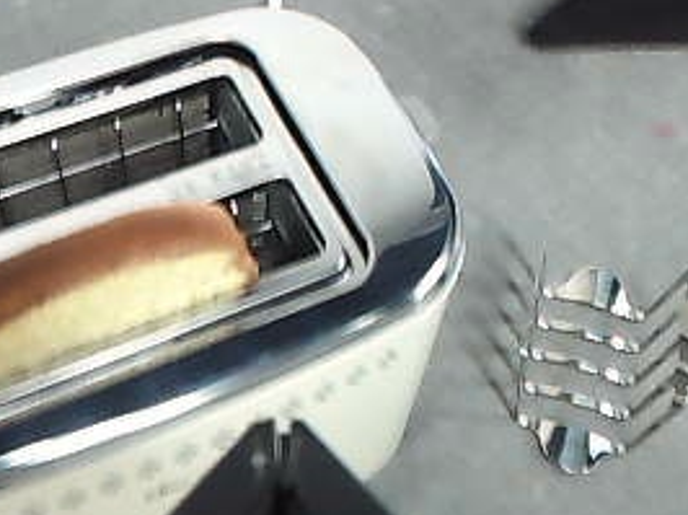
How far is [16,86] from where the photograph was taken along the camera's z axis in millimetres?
422

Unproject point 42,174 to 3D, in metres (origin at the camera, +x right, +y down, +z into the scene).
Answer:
(-0.113, -0.031, 0.436)

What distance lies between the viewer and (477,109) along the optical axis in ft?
2.199

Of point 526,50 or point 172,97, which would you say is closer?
point 172,97

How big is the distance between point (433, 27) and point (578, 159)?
0.120 meters

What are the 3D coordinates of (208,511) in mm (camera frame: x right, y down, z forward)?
(-12, 23, 106)

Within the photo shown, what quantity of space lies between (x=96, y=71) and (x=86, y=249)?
11.0 cm

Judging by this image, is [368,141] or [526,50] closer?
[368,141]

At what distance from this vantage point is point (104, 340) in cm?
36.9

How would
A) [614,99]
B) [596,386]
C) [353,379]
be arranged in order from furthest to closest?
[614,99]
[596,386]
[353,379]

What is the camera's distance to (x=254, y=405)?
38.7cm

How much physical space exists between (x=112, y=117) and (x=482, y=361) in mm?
243

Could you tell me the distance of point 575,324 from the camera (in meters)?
0.600

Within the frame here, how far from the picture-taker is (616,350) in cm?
59.5

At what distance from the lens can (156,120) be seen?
0.441 m

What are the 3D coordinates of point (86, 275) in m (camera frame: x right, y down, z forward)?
(-0.076, 0.005, 0.342)

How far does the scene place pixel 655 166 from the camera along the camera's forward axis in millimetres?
660

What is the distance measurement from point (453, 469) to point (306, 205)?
0.651 feet

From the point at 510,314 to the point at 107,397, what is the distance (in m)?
0.288

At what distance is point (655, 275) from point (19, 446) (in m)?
0.377

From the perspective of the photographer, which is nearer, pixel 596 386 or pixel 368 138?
pixel 368 138

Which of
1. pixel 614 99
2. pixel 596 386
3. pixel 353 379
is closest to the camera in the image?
pixel 353 379

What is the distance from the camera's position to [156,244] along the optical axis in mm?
354
